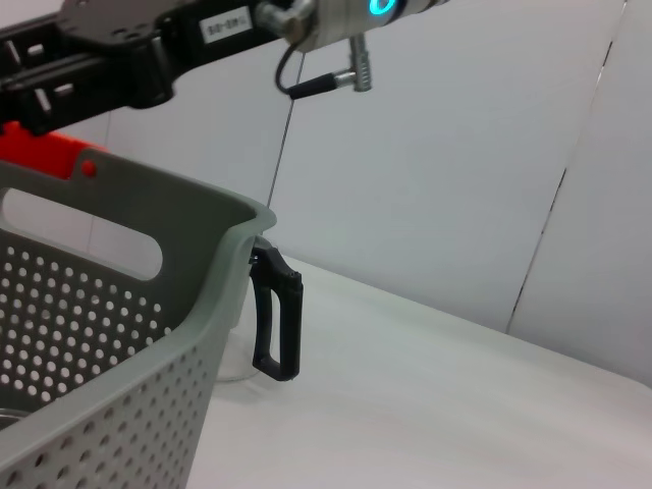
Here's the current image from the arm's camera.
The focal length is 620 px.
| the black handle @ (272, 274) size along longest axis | 4 inches |
